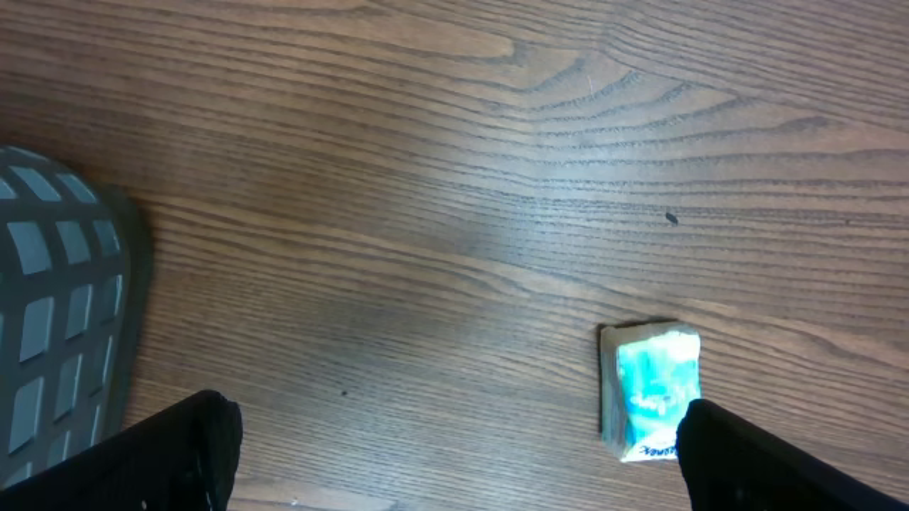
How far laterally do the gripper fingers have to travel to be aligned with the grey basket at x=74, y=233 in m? left: 0.154 m
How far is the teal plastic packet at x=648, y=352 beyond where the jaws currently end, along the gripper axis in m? 0.131 m
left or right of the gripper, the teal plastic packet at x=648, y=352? right
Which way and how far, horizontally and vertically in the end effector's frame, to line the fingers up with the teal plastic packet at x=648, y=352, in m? right: 0.105 m, down: 0.084 m
